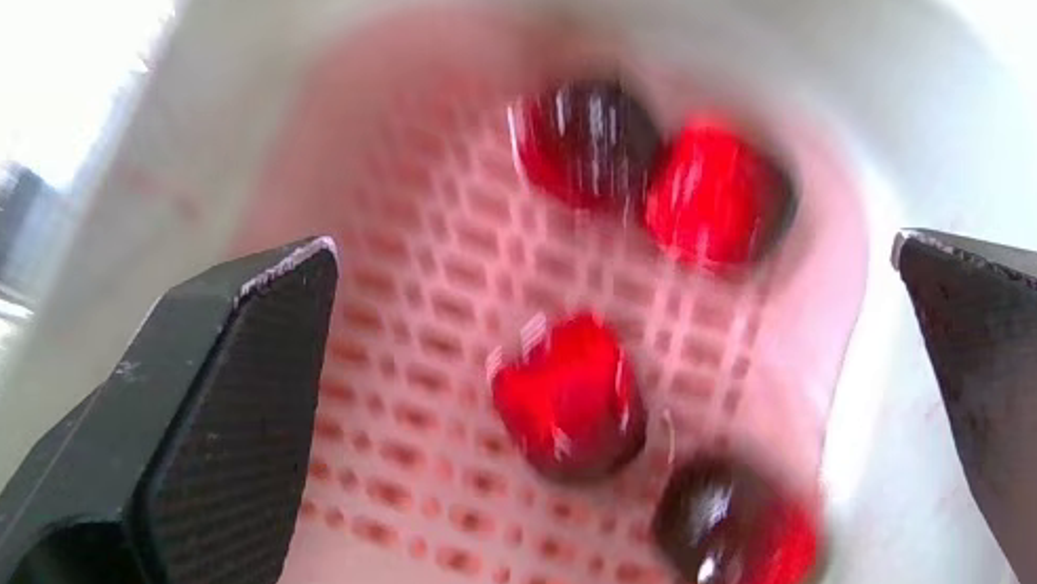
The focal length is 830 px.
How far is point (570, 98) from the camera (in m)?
0.179
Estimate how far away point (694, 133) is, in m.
0.180
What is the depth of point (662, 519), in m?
0.169
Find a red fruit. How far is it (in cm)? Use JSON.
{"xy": [568, 399], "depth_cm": 16.4}
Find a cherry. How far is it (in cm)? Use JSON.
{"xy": [740, 542], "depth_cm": 16.6}
